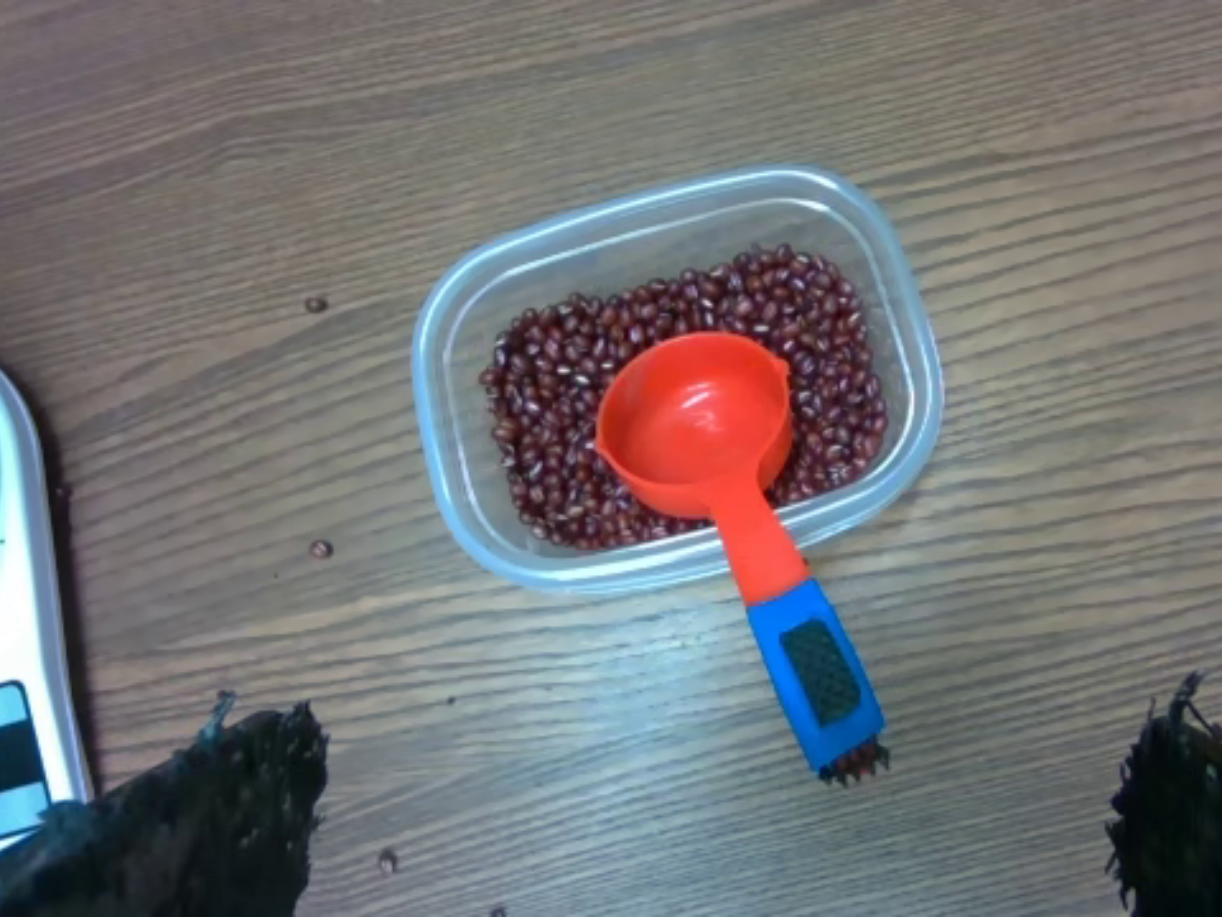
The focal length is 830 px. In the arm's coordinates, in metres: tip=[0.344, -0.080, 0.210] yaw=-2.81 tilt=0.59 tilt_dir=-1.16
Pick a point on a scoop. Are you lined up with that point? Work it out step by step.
Scoop: pixel (696, 398)
Going straight down, the gripper lands at: (756, 663)
Gap right in the image: about -0.024 m
Gap up in the image: about 0.085 m
Image right, in the arm's axes = (cos(yaw), sin(yaw)) = (cos(-2.81), sin(-2.81)) = (-0.946, -0.326)
Image up, in the arm's axes = (-sin(yaw), cos(yaw)) = (0.326, -0.946)
Move = gap right * image right + gap up * image up = -0.024 * (-0.946, -0.326) + 0.085 * (0.326, -0.946) = (0.050, -0.073) m
New position = tip + move = (0.344, -0.080) + (0.050, -0.073) = (0.394, -0.153) m
Distance to move = sqrt(0.050^2 + (-0.073)^2) = 0.088 m
Lined up (within 0.02 m)? 0.088 >= 0.02, so no
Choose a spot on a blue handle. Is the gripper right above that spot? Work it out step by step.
Blue handle: pixel (826, 691)
Going straight down, the gripper lands at: (756, 663)
Gap right in the image: about 0.018 m
Gap up in the image: about -0.007 m
Image right, in the arm's axes = (cos(yaw), sin(yaw)) = (cos(-2.81), sin(-2.81)) = (-0.946, -0.326)
Image up, in the arm's axes = (-sin(yaw), cos(yaw)) = (0.326, -0.946)
Move = gap right * image right + gap up * image up = 0.018 * (-0.946, -0.326) + (-0.007) * (0.326, -0.946) = (-0.019, 0.001) m
New position = tip + move = (0.344, -0.080) + (-0.019, 0.001) = (0.325, -0.079) m
Distance to move = sqrt((-0.019)^2 + 0.001^2) = 0.019 m
Lined up (within 0.02 m)? 0.019 < 0.02, so yes
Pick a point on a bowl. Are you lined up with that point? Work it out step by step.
Bowl: pixel (673, 227)
Going straight down, the gripper lands at: (756, 663)
Gap right in the image: about -0.029 m
Gap up in the image: about 0.135 m
Image right, in the arm's axes = (cos(yaw), sin(yaw)) = (cos(-2.81), sin(-2.81)) = (-0.946, -0.326)
Image up, in the arm's axes = (-sin(yaw), cos(yaw)) = (0.326, -0.946)
Move = gap right * image right + gap up * image up = -0.029 * (-0.946, -0.326) + 0.135 * (0.326, -0.946) = (0.071, -0.118) m
New position = tip + move = (0.344, -0.080) + (0.071, -0.118) = (0.415, -0.198) m
Distance to move = sqrt(0.071^2 + (-0.118)^2) = 0.138 m
Lined up (within 0.02 m)? 0.138 >= 0.02, so no
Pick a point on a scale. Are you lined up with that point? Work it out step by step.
Scale: pixel (6, 767)
Going straight down, the gripper lands at: (756, 663)
Gap right in the image: about -0.280 m
Gap up in the image: about -0.051 m
Image right, in the arm's axes = (cos(yaw), sin(yaw)) = (cos(-2.81), sin(-2.81)) = (-0.946, -0.326)
Image up, in the arm's axes = (-sin(yaw), cos(yaw)) = (0.326, -0.946)
Move = gap right * image right + gap up * image up = -0.280 * (-0.946, -0.326) + (-0.051) * (0.326, -0.946) = (0.248, 0.140) m
New position = tip + move = (0.344, -0.080) + (0.248, 0.140) = (0.592, 0.060) m
Distance to move = sqrt(0.248^2 + 0.140^2) = 0.285 m
Lined up (within 0.02 m)? 0.285 >= 0.02, so no
